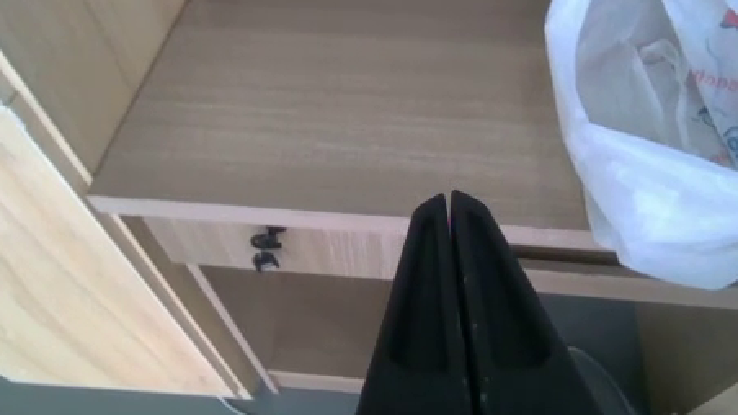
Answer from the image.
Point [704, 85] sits five hundred sixty-five millimetres from the camera.
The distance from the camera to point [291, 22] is six hundred eighty-one millimetres.
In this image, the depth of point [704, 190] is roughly three hundred ninety-nine millimetres.
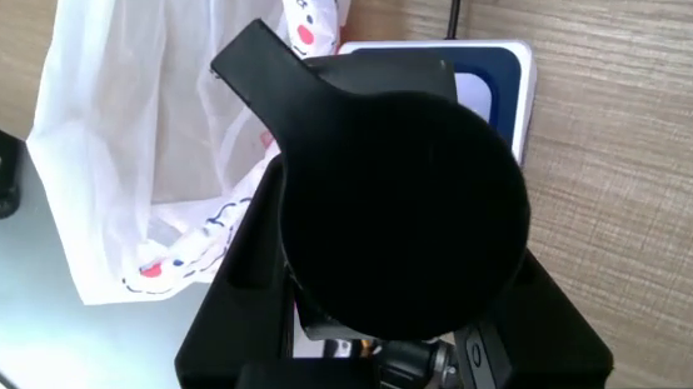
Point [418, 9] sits two hundred fifty-eight millimetres from the camera.
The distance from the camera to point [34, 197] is one thousand six hundred sixty-five millimetres.
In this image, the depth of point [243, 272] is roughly eighty-four millimetres.
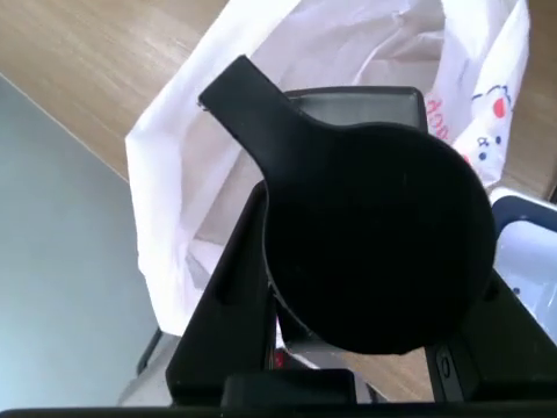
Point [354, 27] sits three hundred nineteen millimetres from the camera.
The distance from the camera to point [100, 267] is one thousand two hundred fifty-seven millimetres.
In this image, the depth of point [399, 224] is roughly sixty-three millimetres.
